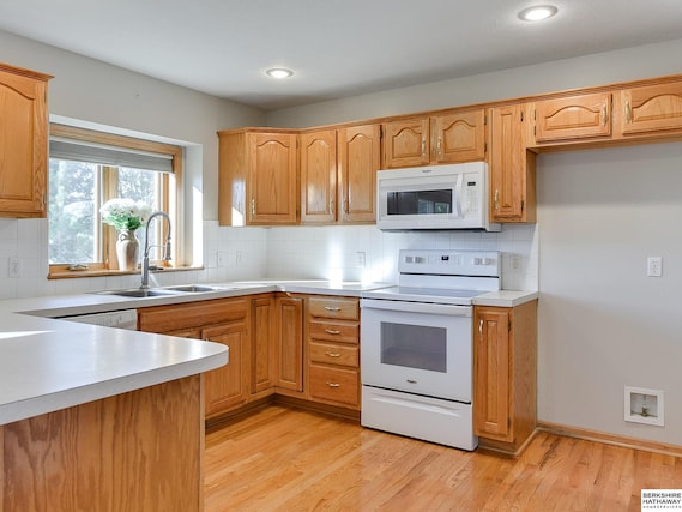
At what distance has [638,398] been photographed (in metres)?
3.01

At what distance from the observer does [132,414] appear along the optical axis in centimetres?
131

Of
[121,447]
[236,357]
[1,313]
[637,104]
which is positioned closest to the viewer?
[121,447]

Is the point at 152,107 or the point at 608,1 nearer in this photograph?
the point at 608,1

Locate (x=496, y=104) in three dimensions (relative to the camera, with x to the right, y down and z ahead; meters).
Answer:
(0.94, -0.92, 3.14)

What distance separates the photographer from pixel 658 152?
2912 millimetres

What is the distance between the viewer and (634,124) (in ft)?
8.97

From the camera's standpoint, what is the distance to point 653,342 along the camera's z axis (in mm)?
2939

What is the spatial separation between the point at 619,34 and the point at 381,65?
1.35 meters

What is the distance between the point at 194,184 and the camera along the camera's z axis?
3.97m

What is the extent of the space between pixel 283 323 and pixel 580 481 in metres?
2.05

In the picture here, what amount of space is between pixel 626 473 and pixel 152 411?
2.45 m

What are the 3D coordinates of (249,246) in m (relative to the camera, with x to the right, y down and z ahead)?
(-0.77, -0.08, 4.37)

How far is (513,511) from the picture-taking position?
229 cm

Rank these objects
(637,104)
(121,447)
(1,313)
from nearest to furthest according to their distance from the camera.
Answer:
(121,447) < (1,313) < (637,104)

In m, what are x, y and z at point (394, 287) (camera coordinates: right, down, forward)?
(0.38, 0.22, 3.62)

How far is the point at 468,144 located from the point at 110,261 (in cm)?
248

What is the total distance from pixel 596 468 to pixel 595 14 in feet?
7.57

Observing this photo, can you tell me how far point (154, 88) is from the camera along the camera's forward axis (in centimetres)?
357

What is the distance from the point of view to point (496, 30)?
275 centimetres

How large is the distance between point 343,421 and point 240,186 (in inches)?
73.2
